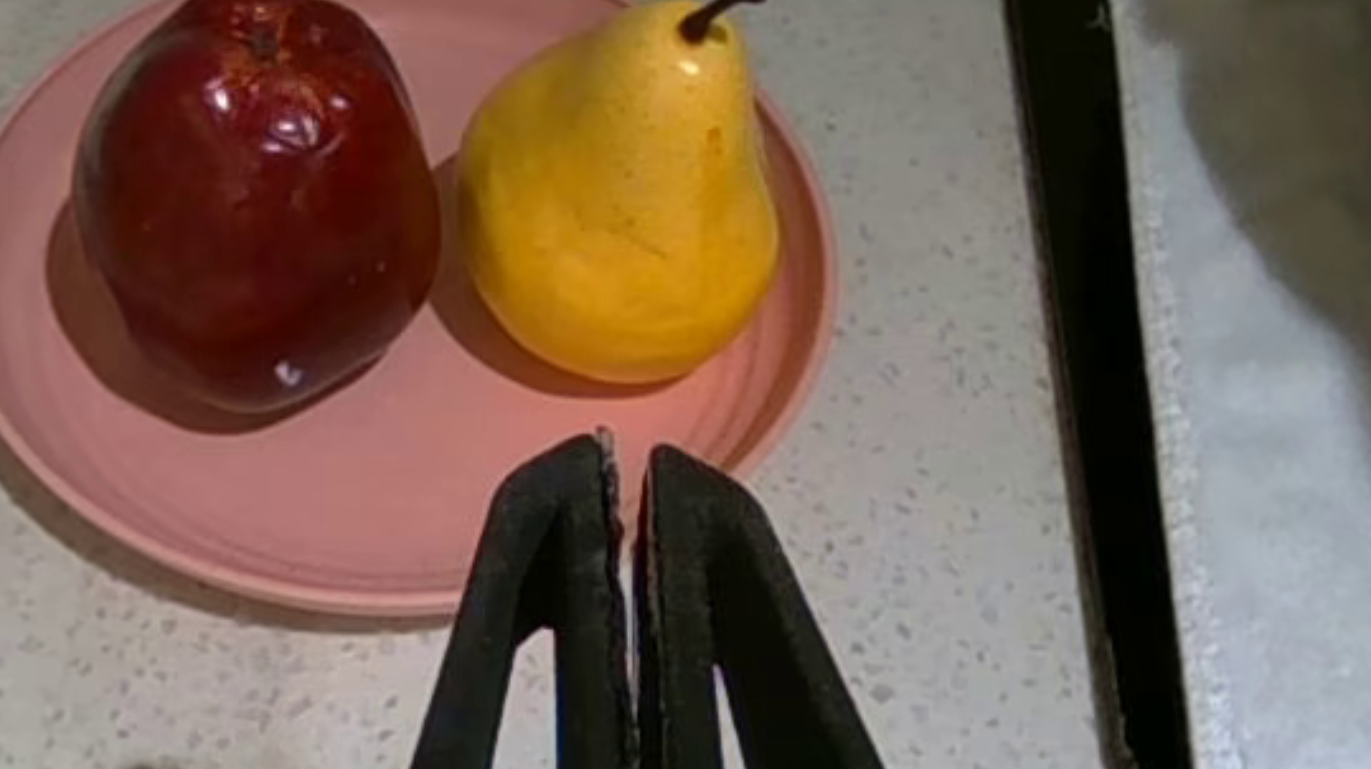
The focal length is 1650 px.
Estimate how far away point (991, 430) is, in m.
0.36
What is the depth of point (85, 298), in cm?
36.0
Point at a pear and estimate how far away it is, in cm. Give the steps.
Position in the image: (615, 178)
Endpoints: (608, 21), (626, 381)
Size in the image = sqrt((626 - 608)^2 + (381 - 21)^2) = 360 px
Physical size ≈ 7.3 cm
Depth = focal length * physical size / size in the image = 1650 * 7.3 / 360 = 33.5 cm
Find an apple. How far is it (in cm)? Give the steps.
Position in the image: (255, 196)
Endpoints: (162, 23), (360, 372)
Size in the image = sqrt((360 - 162)^2 + (372 - 23)^2) = 401 px
Physical size ≈ 7.8 cm
Depth = focal length * physical size / size in the image = 1650 * 7.8 / 401 = 32.1 cm
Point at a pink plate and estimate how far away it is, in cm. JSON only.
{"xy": [311, 508], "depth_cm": 34.0}
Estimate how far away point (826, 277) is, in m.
0.35
